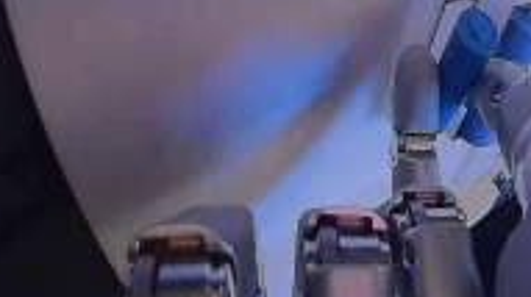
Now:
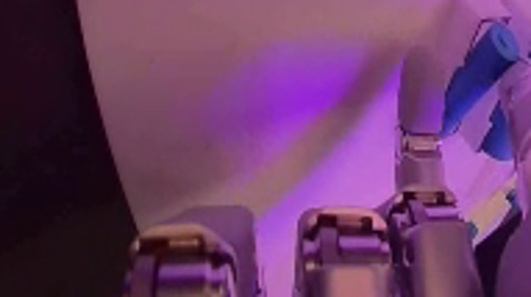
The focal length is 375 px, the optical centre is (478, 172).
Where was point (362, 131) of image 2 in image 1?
[338, 124]
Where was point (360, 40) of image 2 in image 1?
[327, 30]
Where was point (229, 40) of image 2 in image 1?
[186, 40]
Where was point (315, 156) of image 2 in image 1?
[289, 153]
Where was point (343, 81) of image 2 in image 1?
[312, 74]
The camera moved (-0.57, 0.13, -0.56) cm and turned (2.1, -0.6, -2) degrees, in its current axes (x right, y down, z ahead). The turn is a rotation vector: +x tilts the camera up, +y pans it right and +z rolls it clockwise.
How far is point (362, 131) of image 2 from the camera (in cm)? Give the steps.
Match in image 1: (338, 124)
Lens distortion: too large to triangulate
Depth by eye ≈ 14.1 cm
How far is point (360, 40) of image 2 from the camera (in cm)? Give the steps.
Match in image 1: (327, 30)
Lens distortion: too large to triangulate
Depth by eye ≈ 10.9 cm
